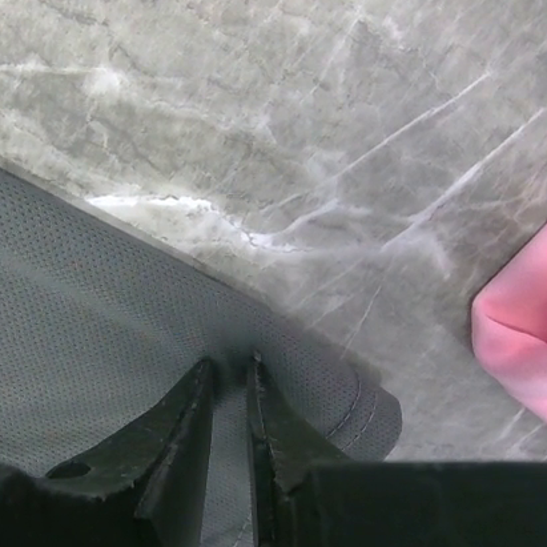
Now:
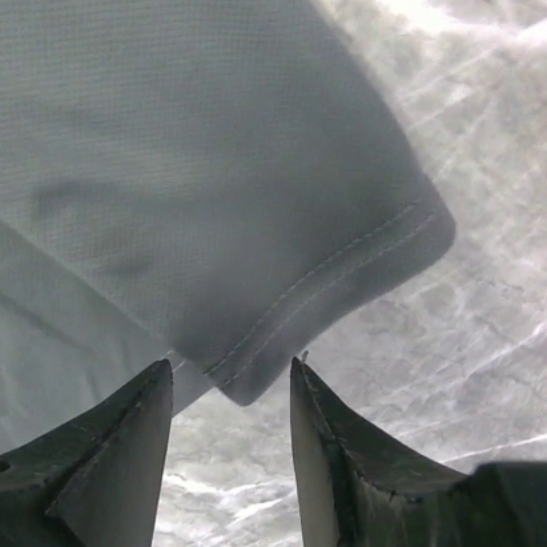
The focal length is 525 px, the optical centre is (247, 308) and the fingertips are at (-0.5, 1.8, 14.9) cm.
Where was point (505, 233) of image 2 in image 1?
[418, 404]
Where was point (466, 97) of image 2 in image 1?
[343, 304]
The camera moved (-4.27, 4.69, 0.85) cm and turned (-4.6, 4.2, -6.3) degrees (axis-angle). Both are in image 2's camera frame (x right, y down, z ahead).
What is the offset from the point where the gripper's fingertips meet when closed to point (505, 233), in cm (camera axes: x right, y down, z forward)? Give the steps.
Match in image 1: (418, 404)
Lens distortion: small
With the camera's turn undone = (418, 404) rotated by (4.6, -4.2, 6.3) degrees = (366, 375)
Shift in y = 375 - 233 = 142 px
Pixels from centre = 375 - 308 = 67 px
Depth = (focal length · move down - pixels from centre · move ahead) / shift = (525 · 4.69 - 67 · 0.85) / 142 = (2462.25 - 56.95) / 142 = 2405.3 / 142 = 16.9 cm
Right of the camera = (x - centre x) · depth / focal length = (505 - 247) · 16.9 / 525 = 8.3 cm
Down from the camera = (y - centre y) · depth / focal length = (233 - 308) · 16.9 / 525 = -2.4 cm
From the fingertips = (right, down, depth) - fingertips = (8.3, -2.4, 16.9) - (-0.5, 1.8, 14.9) = (8.8, -4.2, 2.0) cm
If I closed now, would that point be between the fingertips? no
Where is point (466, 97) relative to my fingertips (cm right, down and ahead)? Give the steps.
Match in image 1: (343, 304)
Lens distortion: small
With the camera's turn undone = (343, 304) rotated by (4.6, -4.2, 6.3) degrees = (306, 270)
Shift in y = 270 - 97 = 173 px
Pixels from centre = 270 - 308 = -38 px
Depth = (focal length · move down - pixels from centre · move ahead) / shift = (525 · 4.69 - (-38) · 0.85) / 173 = (2462.25 - (-32.3)) / 173 = 2494.55 / 173 = 14.4 cm
Right of the camera = (x - centre x) · depth / focal length = (466 - 247) · 14.4 / 525 = 6.0 cm
Down from the camera = (y - centre y) · depth / focal length = (97 - 308) · 14.4 / 525 = -5.8 cm
From the fingertips = (right, down, depth) - fingertips = (6.0, -5.8, 14.4) - (-0.5, 1.8, 14.9) = (6.5, -7.6, -0.5) cm
If I closed now, would that point be between the fingertips? no
